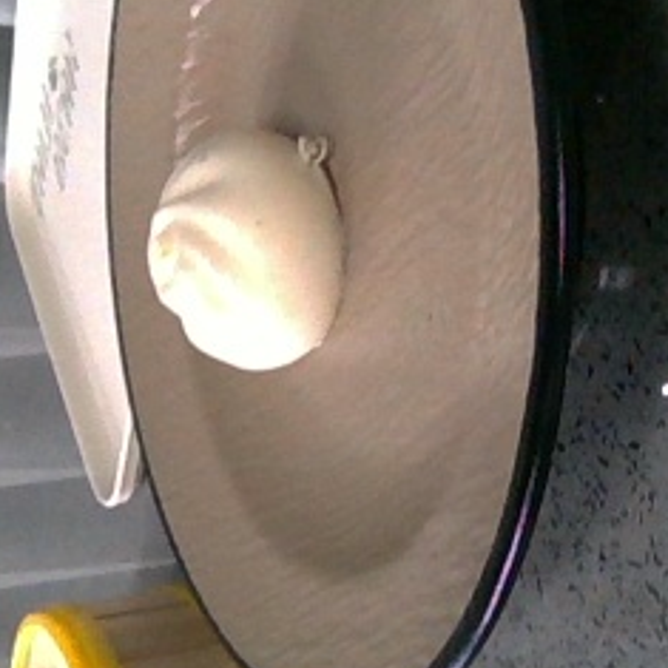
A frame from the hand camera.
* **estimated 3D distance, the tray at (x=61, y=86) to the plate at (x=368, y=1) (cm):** 37.6
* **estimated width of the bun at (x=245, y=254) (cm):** 4.6
